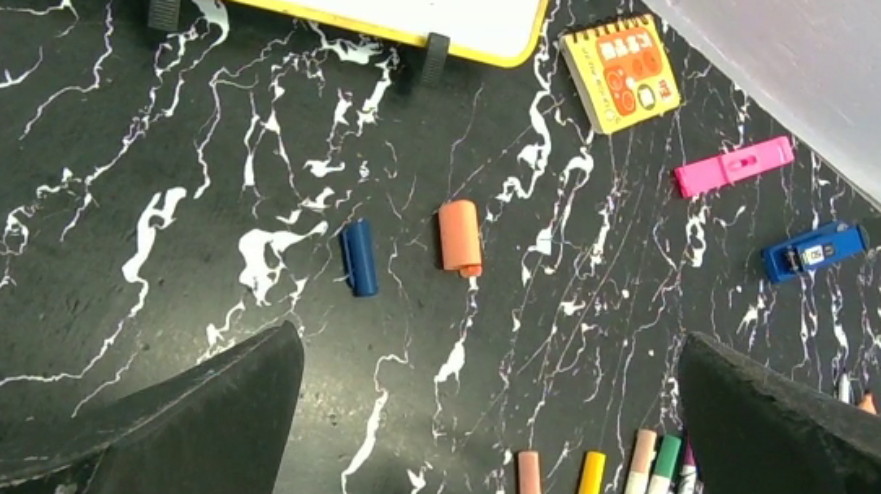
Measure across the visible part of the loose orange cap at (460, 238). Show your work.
True size ≈ 2.4 cm
Endpoints: (439, 241), (480, 236)
Size in pixels = √((480 − 439)² + (241 − 236)²) = 41 px
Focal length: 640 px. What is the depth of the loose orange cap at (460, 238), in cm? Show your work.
Depth = focal length × true size / size in pixels = 640 × 2.4 / 41 = 37.5 cm
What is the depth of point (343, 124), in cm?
37.1
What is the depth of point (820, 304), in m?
0.611
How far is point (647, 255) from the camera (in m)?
0.491
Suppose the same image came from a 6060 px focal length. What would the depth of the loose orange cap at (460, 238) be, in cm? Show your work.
Depth = focal length × true size / size in pixels = 6060 × 2.4 / 41 = 354.7 cm
